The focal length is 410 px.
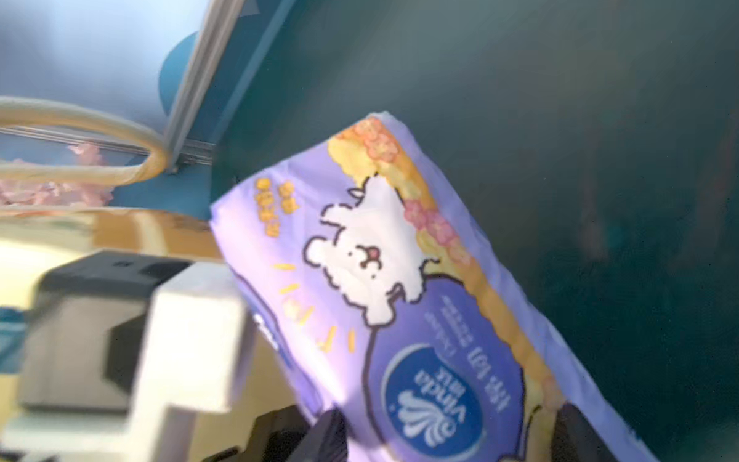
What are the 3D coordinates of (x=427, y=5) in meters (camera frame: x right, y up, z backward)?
(0.042, 0.151, -0.288)

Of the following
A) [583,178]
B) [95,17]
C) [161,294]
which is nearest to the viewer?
[161,294]

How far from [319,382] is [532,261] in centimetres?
13.5

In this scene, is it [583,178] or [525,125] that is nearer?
[583,178]

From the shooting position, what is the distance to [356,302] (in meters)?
0.09

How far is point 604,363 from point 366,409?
0.12 metres

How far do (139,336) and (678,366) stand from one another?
0.543 feet

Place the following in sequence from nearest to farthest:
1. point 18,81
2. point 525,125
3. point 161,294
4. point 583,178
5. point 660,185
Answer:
point 161,294, point 660,185, point 583,178, point 525,125, point 18,81

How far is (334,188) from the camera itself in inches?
3.98

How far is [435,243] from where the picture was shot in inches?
3.82

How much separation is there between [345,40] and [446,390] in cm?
37.5

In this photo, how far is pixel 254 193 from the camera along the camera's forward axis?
101mm

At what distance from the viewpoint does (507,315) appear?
9.5 centimetres

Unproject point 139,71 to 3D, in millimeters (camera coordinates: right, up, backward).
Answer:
(-348, 232, -699)

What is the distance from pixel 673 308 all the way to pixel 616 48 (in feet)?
0.34

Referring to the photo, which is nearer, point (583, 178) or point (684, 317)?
point (684, 317)

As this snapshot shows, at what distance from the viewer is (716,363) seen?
12.1 centimetres

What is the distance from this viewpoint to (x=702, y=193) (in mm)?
128

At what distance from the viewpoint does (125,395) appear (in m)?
0.12

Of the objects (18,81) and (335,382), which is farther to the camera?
(18,81)

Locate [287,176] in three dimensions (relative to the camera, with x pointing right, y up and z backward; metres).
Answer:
(-0.019, 0.012, -0.103)

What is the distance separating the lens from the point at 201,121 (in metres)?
0.77

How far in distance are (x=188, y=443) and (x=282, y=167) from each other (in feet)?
0.27
